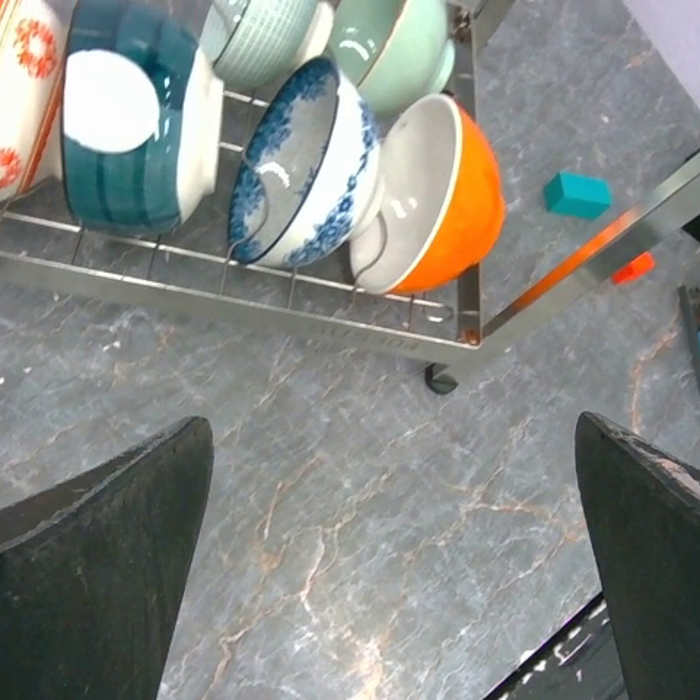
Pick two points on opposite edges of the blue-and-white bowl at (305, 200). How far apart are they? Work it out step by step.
Real size: about 10.7 cm
Opposite edges: (289, 266), (338, 70)
Size in the image = sqrt((338 - 289)^2 + (266 - 70)^2) = 202 px
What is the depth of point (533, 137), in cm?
56.3
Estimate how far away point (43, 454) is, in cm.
33.0
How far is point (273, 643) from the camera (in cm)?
34.0
